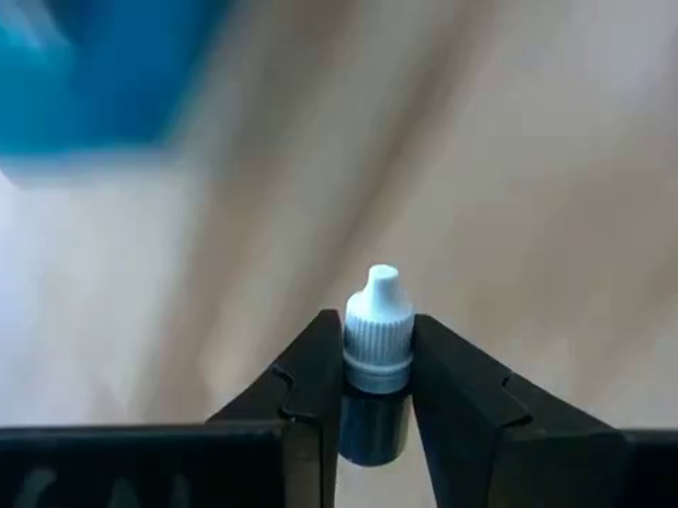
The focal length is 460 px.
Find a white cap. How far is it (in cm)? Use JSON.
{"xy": [379, 308], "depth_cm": 8.8}
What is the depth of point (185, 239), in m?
0.216
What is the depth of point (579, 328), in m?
0.152
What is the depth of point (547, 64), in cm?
14.6
